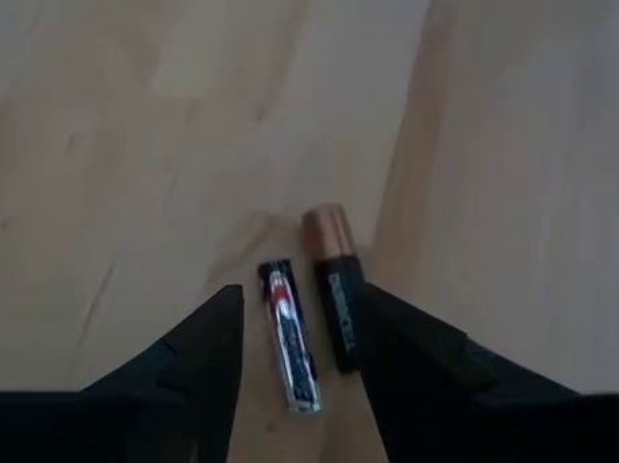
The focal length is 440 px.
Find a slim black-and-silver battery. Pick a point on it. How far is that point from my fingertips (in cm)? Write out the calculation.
Where the fingertips would meet: at (293, 300), depth ~ 10.9 cm
Slim black-and-silver battery: at (276, 270), depth ~ 12.9 cm
Forward = object depth - fingertip depth = 12.9 - 10.9 = 2.0 cm
Right of the fingertips ~ -0.3 cm
Down from the fingertips ~ -0.5 cm
Total distance = sqrt(forward**2 + right**2 + down**2) = sqrt(2.0**2 + (-0.3)**2 + (-0.5)**2) = 2.1 cm
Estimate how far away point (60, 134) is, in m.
0.150
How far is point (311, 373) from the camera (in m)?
0.120
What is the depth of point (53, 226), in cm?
13.8
